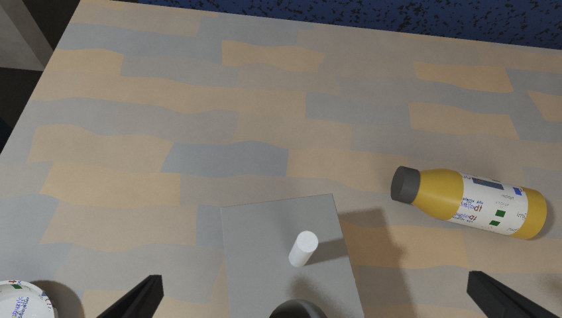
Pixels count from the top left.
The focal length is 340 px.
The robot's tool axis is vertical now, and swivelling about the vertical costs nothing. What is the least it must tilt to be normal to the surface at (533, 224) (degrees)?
51 deg
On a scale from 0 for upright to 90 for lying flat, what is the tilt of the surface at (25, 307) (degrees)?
90 deg
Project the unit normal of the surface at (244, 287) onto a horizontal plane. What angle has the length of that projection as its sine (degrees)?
0 deg
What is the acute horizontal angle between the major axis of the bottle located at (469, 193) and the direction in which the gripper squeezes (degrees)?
13 deg
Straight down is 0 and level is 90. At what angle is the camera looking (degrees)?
30 deg
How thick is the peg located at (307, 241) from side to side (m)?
0.011 m
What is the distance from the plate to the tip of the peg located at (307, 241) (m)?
0.034 m
